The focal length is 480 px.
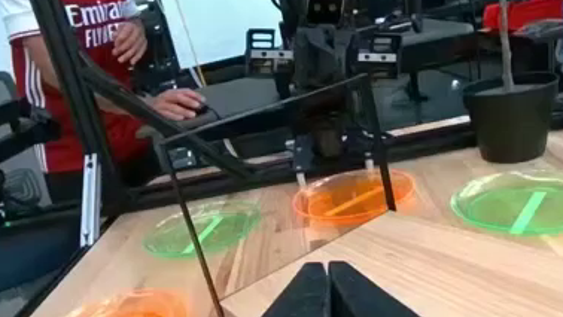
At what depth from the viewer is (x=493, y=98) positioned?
2.038 ft

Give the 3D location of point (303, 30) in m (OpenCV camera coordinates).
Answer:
(0.025, -0.143, 0.559)

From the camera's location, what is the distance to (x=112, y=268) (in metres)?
0.601

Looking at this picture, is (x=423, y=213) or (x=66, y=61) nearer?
(x=423, y=213)

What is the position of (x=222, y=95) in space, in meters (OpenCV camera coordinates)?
(-0.168, -0.176, 1.403)

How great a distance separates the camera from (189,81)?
364.2 cm

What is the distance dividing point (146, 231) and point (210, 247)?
0.152 meters

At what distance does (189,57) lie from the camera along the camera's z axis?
3.582 metres

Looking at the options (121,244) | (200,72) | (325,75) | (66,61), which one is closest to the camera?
(325,75)

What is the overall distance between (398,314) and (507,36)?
66.2 centimetres

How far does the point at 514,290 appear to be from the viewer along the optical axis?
0.313 metres

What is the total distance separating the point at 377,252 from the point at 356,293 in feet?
1.091

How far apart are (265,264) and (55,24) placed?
0.491 meters

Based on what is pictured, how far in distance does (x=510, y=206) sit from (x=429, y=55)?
0.603 meters

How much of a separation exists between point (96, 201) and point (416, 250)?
0.538 m

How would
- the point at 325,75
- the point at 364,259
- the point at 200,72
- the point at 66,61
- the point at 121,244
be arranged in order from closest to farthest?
the point at 364,259, the point at 325,75, the point at 121,244, the point at 66,61, the point at 200,72

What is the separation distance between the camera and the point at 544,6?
2.472m

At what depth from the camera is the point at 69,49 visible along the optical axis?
742 mm

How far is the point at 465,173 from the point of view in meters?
0.655

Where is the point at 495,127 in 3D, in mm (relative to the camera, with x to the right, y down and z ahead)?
(282, -40, 638)

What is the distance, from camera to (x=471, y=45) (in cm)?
106.6

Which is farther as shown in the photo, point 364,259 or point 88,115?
point 88,115

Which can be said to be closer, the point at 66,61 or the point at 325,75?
the point at 325,75
